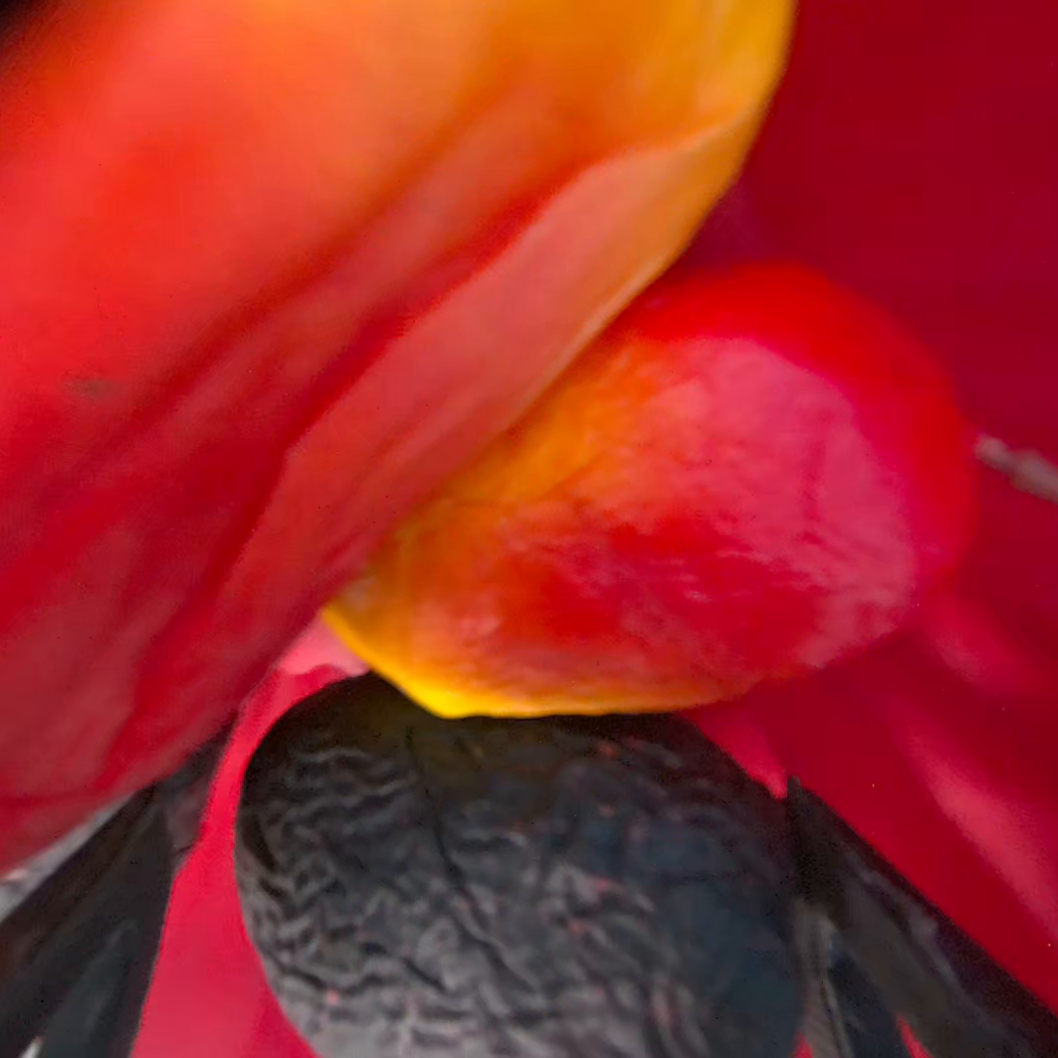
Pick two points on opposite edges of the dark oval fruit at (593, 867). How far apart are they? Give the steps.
Real size ~ 6.9 cm
Edge pixels: (235, 867), (795, 867)
Apparent size = 795 - 235 = 560 px
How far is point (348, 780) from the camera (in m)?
0.082
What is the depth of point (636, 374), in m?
0.057
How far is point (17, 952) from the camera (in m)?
0.064
